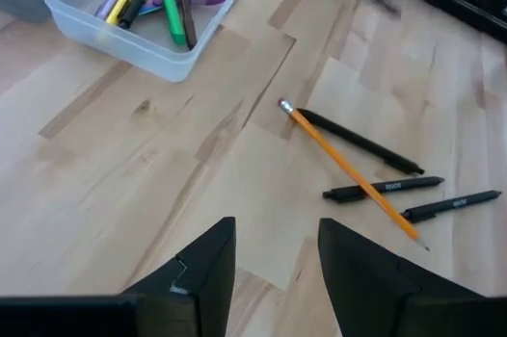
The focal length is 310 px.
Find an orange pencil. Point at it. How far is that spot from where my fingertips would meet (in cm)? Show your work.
Where the fingertips would meet: at (278, 231), depth ≈ 11.0 cm
Orange pencil: at (353, 173), depth ≈ 28.1 cm
Ahead = object depth - fingertip depth = 28.1 - 11.0 = 17.1 cm
Right of the fingertips ≈ 8.4 cm
Down from the fingertips ≈ -2.2 cm
Total distance = sqrt(ahead^2 + right^2 + down^2) = sqrt(17.1^2 + 8.4^2 + (-2.2)^2) = 19.2 cm
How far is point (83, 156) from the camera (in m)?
0.235
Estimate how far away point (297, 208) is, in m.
0.262
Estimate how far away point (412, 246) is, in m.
0.275
